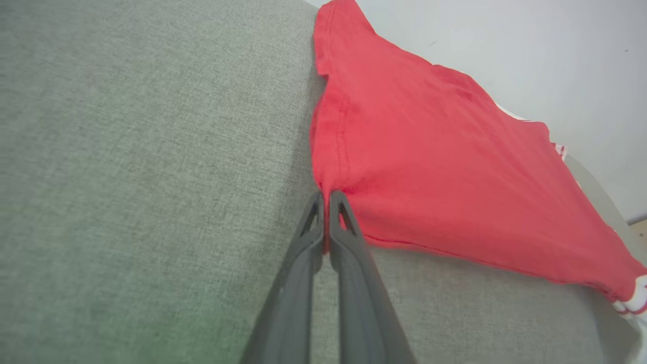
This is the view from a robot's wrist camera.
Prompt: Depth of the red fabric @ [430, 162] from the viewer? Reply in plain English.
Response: The range from the camera to the red fabric @ [430, 162] is 203 mm.

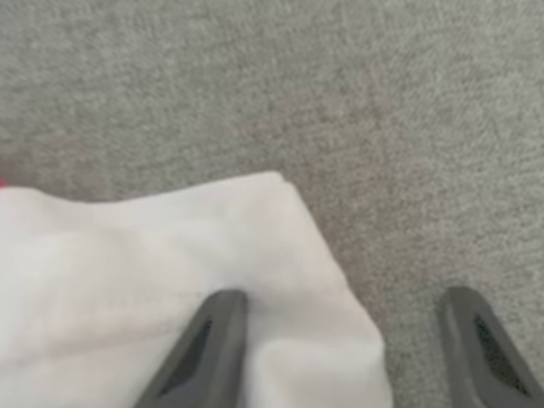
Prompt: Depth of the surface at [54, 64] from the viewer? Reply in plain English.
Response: The range from the camera to the surface at [54, 64] is 106 mm.

